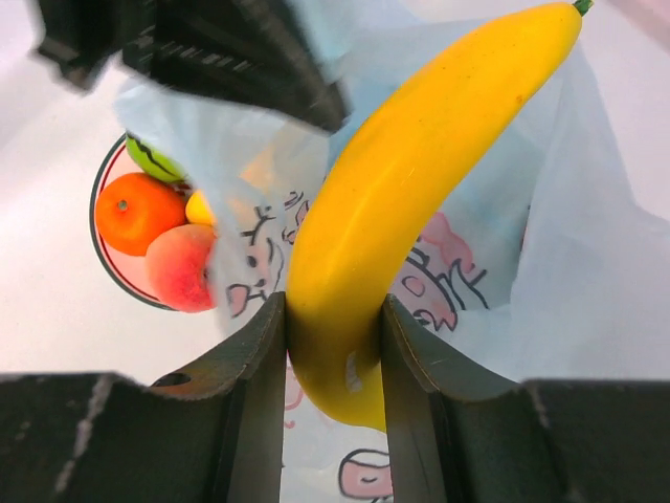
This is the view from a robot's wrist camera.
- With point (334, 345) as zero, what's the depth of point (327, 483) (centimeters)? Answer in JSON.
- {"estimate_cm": 21.9}
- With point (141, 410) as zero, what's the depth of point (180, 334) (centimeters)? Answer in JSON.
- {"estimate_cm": 34.0}
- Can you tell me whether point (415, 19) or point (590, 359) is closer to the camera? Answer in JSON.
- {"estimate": "point (590, 359)"}
